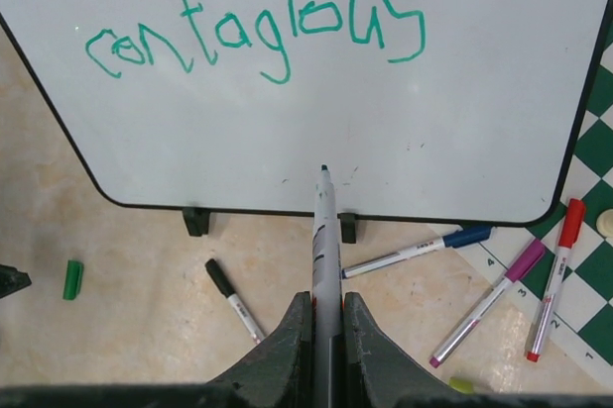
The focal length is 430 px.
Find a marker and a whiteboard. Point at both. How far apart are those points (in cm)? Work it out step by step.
Marker: pixel (529, 257), depth: about 36.4 cm
Whiteboard: pixel (213, 94), depth: about 32.5 cm
Gap in the image plane: about 28.6 cm
Depth gap = 36.4 - 32.5 = 3.9 cm
Straight-line distance = sqrt(gap in the image plane^2 + depth gap^2) = sqrt(28.6^2 + 3.9^2) = 28.9 cm
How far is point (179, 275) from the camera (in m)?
0.43
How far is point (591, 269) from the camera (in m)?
0.36
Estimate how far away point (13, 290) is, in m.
0.39
